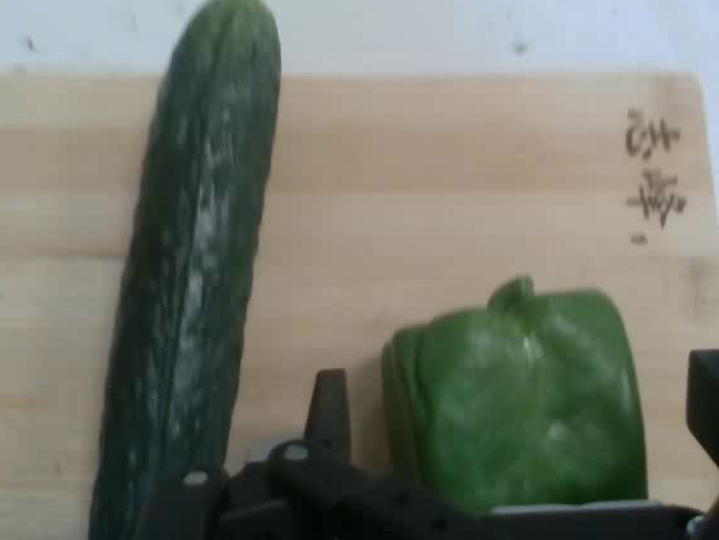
<question>Find the distance between the surface at x=438, y=170 and the camera. (Unit: centimeters) No need to be exact. Leave out the unit.</question>
<answer>29</answer>
<question>How far is it from the green pepper at pixel x=519, y=401 over to the surface at x=154, y=262, in centimeters? No need to be exact. Leave out the unit.</question>
<answer>11</answer>
<question>The surface at x=507, y=257 or the green pepper at pixel x=519, y=401: which one is farther away from the camera?</question>
<answer>surface at x=507, y=257</answer>
<question>Which object lies further away from the lens, the surface at x=154, y=262 or the surface at x=456, y=110?</question>
<answer>surface at x=456, y=110</answer>
